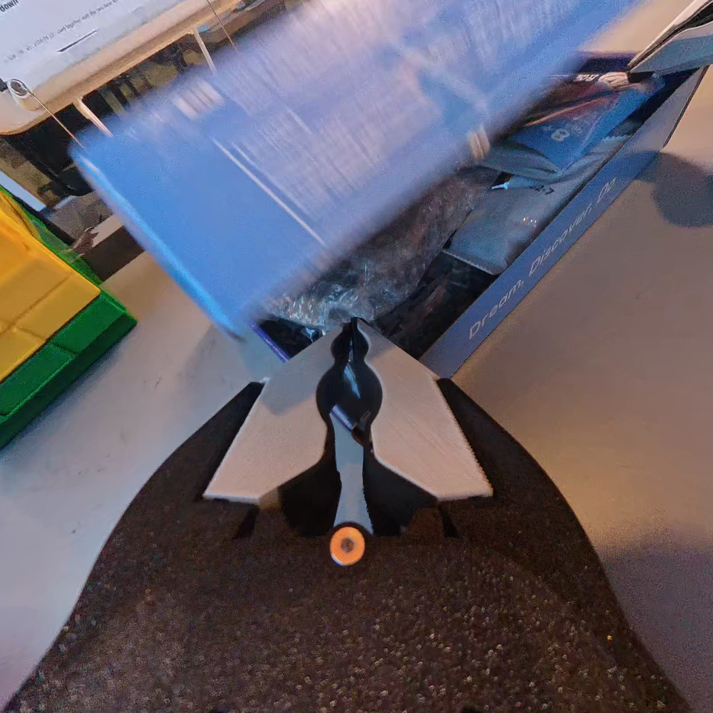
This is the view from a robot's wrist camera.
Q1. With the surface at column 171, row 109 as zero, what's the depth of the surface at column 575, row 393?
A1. 10.4 cm

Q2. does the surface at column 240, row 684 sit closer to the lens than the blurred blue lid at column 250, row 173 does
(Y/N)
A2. Y

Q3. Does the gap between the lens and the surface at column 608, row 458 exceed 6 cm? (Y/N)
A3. Y

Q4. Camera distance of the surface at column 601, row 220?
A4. 22.0 cm

